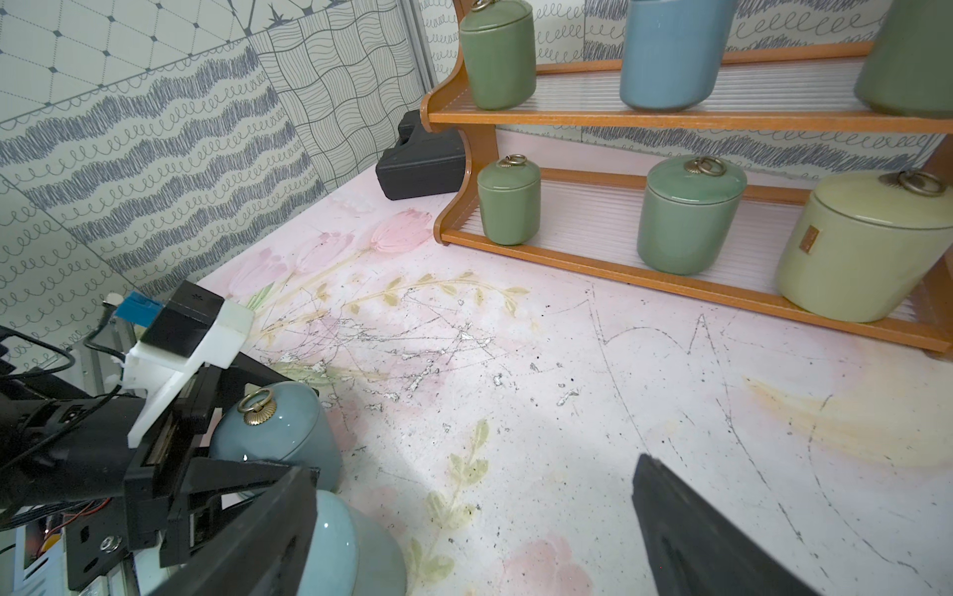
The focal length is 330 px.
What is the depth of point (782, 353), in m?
0.29
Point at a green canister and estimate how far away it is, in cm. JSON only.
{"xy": [508, 181], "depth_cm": 37.4}
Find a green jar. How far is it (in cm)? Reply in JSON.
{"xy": [693, 187], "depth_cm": 29.4}
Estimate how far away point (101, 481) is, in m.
0.20
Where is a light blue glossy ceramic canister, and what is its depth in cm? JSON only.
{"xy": [676, 32], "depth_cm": 24.4}
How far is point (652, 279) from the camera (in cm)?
34.1
